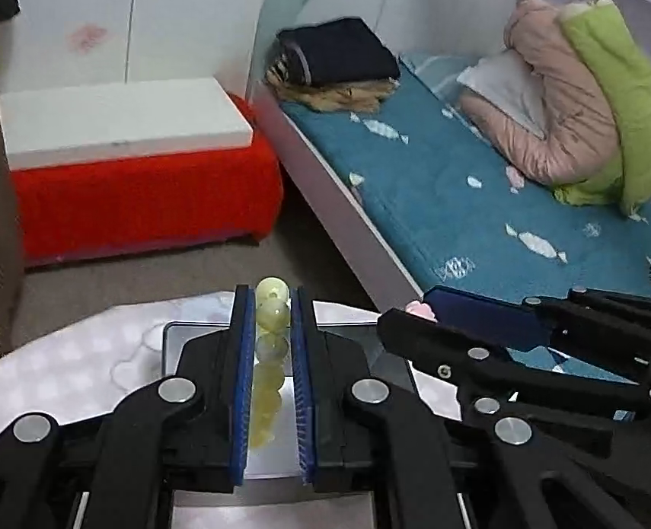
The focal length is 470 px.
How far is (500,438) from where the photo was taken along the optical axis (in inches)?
2.82

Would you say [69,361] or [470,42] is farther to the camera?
[470,42]

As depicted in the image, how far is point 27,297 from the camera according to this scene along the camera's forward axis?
1.018 metres

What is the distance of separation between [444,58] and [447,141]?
46.6 cm

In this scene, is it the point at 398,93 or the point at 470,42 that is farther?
the point at 470,42

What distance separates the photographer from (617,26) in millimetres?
1023

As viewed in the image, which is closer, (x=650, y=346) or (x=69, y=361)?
(x=650, y=346)

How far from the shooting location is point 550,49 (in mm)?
1097

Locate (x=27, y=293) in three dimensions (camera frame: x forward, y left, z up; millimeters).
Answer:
(1023, 753, -104)

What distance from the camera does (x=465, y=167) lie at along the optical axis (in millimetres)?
1169

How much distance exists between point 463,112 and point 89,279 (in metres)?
1.207

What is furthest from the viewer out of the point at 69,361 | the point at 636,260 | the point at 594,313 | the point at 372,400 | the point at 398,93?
the point at 398,93

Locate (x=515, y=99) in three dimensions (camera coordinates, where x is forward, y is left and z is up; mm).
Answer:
(1228, -567, 456)

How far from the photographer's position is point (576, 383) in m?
0.122

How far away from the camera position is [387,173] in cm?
105.4

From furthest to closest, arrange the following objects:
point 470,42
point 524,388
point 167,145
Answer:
1. point 470,42
2. point 167,145
3. point 524,388

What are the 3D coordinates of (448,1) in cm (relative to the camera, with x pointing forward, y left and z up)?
(143.1, -46.3, 90.5)

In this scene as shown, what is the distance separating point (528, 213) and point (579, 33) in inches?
20.67

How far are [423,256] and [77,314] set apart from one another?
0.824m

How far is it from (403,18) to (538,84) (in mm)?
522

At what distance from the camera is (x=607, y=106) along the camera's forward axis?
3.392ft

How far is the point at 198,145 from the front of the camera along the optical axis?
105.4cm

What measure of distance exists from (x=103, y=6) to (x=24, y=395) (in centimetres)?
107.3
